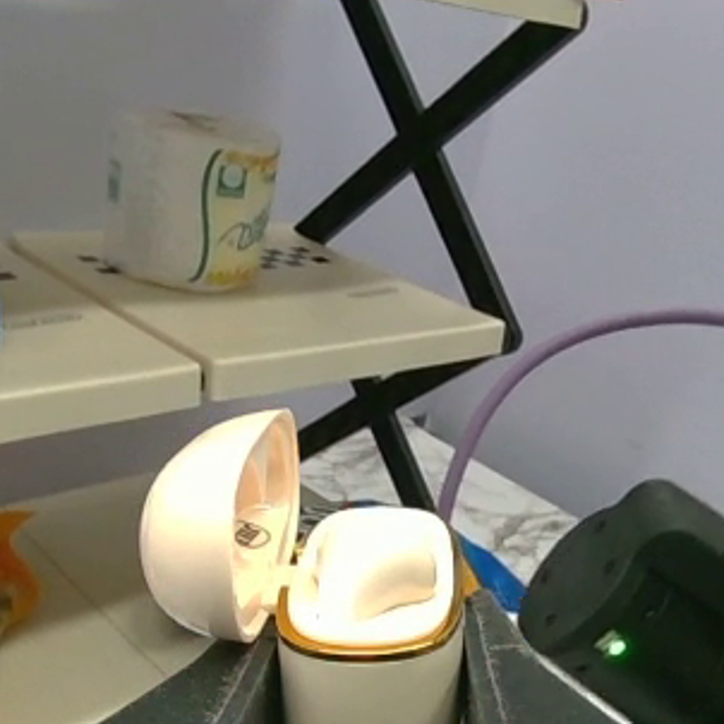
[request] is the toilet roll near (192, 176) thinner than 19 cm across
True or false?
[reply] True.
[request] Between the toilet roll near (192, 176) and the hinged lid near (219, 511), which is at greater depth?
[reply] The toilet roll.
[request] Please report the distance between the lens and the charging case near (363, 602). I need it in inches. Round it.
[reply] ~4 in.
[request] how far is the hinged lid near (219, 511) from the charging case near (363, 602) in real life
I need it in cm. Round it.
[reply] ~2 cm.
